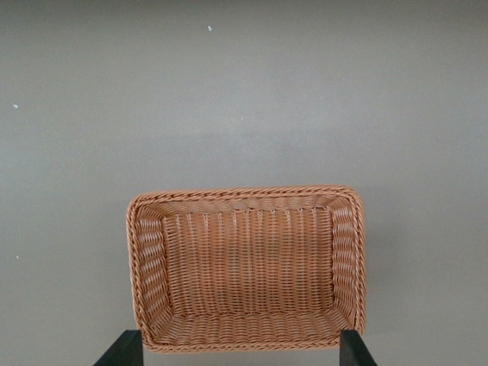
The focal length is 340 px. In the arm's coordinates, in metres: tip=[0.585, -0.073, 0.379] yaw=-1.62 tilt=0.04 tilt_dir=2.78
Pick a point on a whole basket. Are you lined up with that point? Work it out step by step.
Whole basket: at (147, 258)
Where the gripper would land: (259, 220)
Error right in the image: about -0.170 m
Error up in the image: about -0.048 m
Image right, in the arm's axes = (cos(yaw), sin(yaw)) = (cos(-1.62), sin(-1.62)) = (-0.049, -0.999)
Image up, in the arm's axes = (-sin(yaw), cos(yaw)) = (0.999, -0.049)
Move = error right * image right + error up * image up = -0.170 * (-0.049, -0.999) + (-0.048) * (0.999, -0.049) = (-0.040, 0.172) m
New position = tip + move = (0.585, -0.073) + (-0.040, 0.172) = (0.545, 0.099) m
Distance to move = sqrt((-0.040)^2 + 0.172^2) = 0.177 m
Lined up (within 0.02 m)? 0.177 >= 0.02, so no
